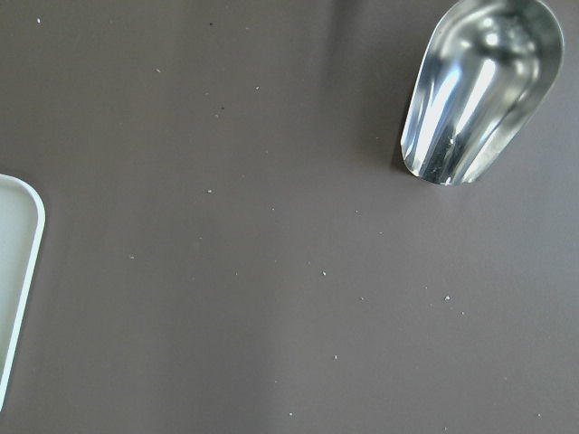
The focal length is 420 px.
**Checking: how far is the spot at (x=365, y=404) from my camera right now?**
Approximately 13.5 inches.

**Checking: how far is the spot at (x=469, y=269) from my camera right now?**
Approximately 13.5 inches.

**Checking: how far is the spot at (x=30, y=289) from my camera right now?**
Approximately 13.8 inches.

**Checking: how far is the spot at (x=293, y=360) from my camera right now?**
Approximately 13.6 inches.

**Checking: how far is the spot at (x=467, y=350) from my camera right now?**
Approximately 13.5 inches.

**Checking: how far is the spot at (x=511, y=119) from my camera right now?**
Approximately 12.7 inches.

